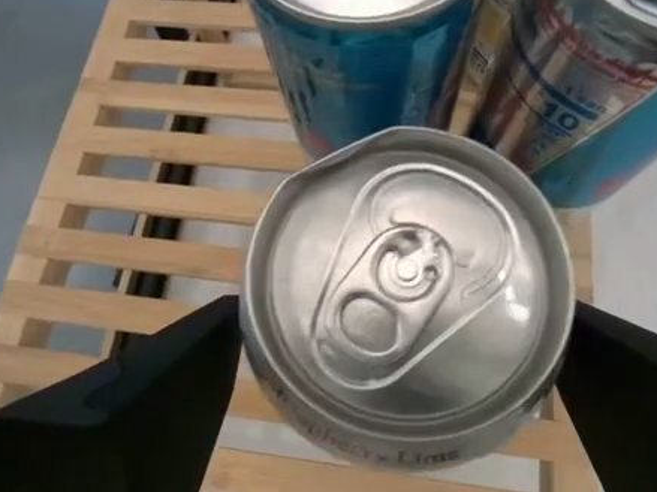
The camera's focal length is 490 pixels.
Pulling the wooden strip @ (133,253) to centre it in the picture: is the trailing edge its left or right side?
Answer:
left
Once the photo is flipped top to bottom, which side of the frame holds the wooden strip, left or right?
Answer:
left
